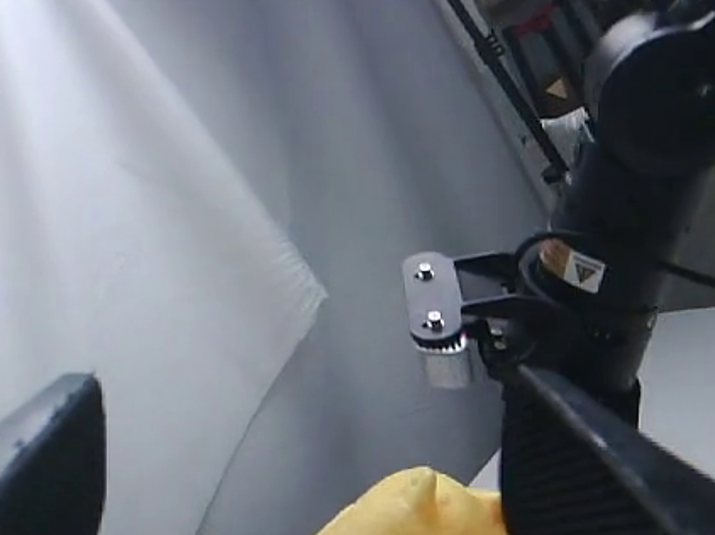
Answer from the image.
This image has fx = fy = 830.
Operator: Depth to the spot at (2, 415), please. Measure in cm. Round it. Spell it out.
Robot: Seventy-eight centimetres.
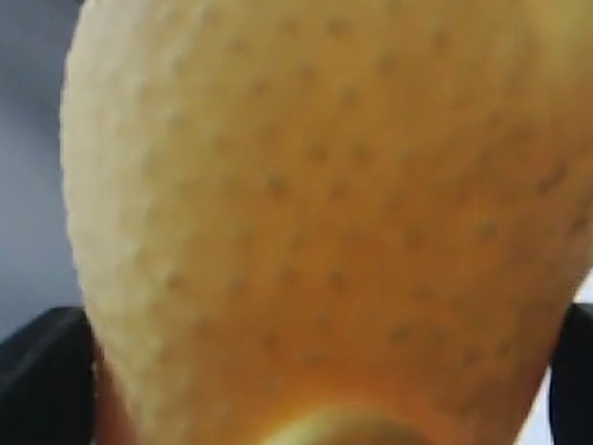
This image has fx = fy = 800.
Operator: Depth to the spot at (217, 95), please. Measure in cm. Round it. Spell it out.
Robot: Eight centimetres.
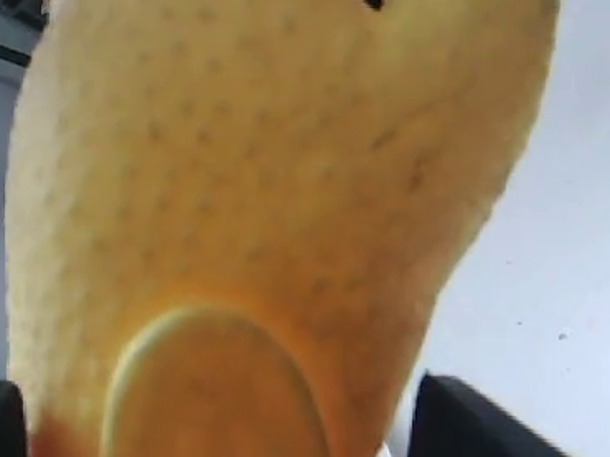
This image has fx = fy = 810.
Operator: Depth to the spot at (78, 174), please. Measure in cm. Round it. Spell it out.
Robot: Eleven centimetres.
